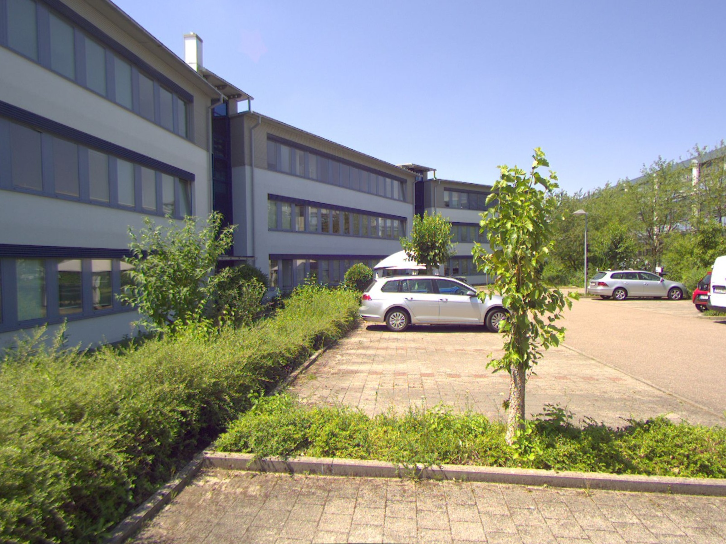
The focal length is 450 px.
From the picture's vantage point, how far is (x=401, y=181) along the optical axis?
39.3 meters

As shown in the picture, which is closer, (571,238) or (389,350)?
(389,350)

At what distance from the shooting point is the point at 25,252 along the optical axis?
11.3 meters

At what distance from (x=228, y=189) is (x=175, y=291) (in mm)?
17350

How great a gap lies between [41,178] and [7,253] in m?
2.15

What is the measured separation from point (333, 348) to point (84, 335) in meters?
8.79

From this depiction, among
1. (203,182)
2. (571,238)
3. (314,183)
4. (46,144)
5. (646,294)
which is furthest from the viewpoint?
(571,238)

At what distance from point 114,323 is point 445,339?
35.2ft

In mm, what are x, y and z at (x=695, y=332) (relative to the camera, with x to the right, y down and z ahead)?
(7684, 1350, 10243)

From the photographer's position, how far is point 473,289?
3435 millimetres

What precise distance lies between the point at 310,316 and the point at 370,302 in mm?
2678

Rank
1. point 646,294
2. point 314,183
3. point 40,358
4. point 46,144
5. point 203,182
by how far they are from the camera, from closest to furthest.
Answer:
point 40,358
point 46,144
point 203,182
point 646,294
point 314,183

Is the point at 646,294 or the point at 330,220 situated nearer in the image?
the point at 646,294

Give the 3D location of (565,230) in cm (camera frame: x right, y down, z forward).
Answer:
(1730, -338, 3806)

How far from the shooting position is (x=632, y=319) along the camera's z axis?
42.2ft

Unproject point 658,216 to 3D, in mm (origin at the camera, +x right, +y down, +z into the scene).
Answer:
(22399, -4058, 33707)

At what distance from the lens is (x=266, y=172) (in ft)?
81.1

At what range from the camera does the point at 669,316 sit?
530 inches

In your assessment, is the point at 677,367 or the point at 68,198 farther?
the point at 68,198

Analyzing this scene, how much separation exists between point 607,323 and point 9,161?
15769 mm

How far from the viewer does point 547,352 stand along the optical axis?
825 centimetres

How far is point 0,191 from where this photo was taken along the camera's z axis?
10.5 m

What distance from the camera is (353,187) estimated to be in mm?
32075
